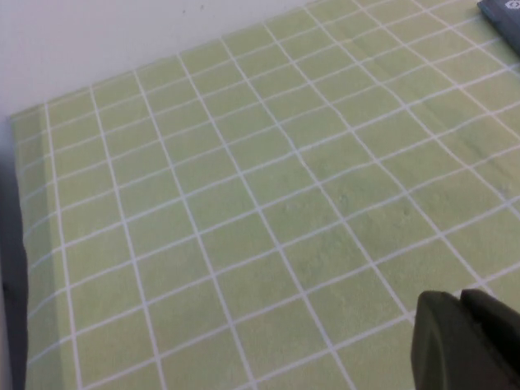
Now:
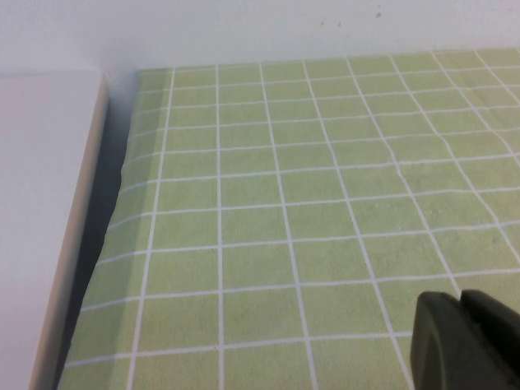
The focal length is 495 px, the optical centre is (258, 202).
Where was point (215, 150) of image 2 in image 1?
[112, 190]
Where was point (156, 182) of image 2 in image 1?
[61, 249]
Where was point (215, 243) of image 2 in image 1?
[139, 302]
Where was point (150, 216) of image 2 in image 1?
[64, 293]
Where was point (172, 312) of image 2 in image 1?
out of view
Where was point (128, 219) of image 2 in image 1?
[42, 302]
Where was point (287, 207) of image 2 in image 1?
[202, 236]
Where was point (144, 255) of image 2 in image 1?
[70, 341]
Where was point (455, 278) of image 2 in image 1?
[377, 266]
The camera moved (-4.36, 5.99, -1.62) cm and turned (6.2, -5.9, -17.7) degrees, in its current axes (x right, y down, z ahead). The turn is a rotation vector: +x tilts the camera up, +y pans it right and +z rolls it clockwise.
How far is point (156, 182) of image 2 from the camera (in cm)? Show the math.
Match in image 1: (61, 249)
Lens distortion: small
Without the rotation = (61, 249) rotated by (-6.2, 5.9, 17.7) degrees = (103, 247)
Disparity in y = 247 - 182 = 65 px
Pixels from centre = 247 - 202 = 45 px
Depth = (focal length · move down - pixels from centre · move ahead) / disparity = (495 · 5.99 - 45 · (-1.62)) / 65 = (2965.05 - (-72.9)) / 65 = 3037.95 / 65 = 46.7 cm
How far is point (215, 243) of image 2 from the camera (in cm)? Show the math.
Match in image 1: (139, 302)
Lens distortion: small
Without the rotation = (139, 302) rotated by (-6.2, 5.9, 17.7) degrees = (156, 322)
Disparity in y = 322 - 243 = 79 px
Pixels from centre = 322 - 202 = 120 px
Depth = (focal length · move down - pixels from centre · move ahead) / disparity = (495 · 5.99 - 120 · (-1.62)) / 79 = (2965.05 - (-194.4)) / 79 = 3159.45 / 79 = 40.0 cm
